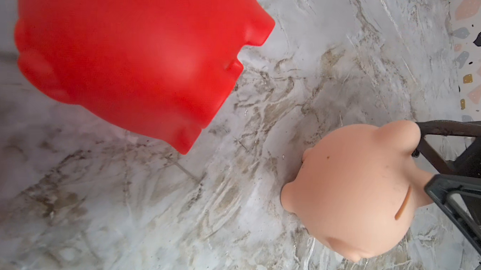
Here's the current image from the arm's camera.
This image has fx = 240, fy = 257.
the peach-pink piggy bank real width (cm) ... 11.7
